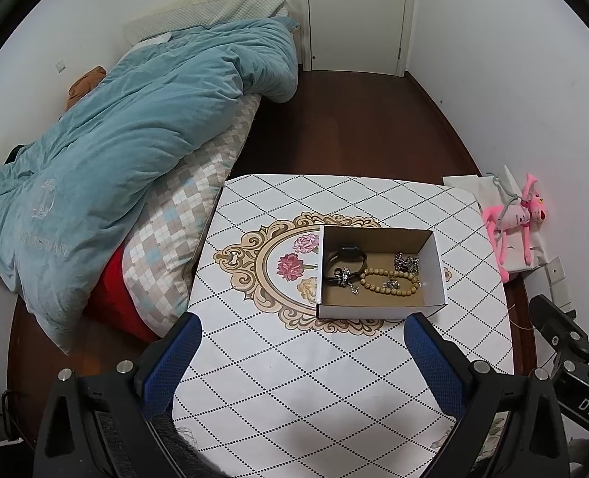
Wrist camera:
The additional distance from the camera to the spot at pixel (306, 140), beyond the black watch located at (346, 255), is 91 cm.
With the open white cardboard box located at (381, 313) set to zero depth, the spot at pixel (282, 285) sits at 8 cm.
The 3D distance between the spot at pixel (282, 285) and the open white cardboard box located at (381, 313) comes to 16 cm.
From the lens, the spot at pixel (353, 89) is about 164 cm away.
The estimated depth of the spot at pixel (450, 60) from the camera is 102 cm.
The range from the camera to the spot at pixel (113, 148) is 35 cm.
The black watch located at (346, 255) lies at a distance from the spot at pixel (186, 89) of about 51 cm.
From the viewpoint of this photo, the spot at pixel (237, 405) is 29 cm away.
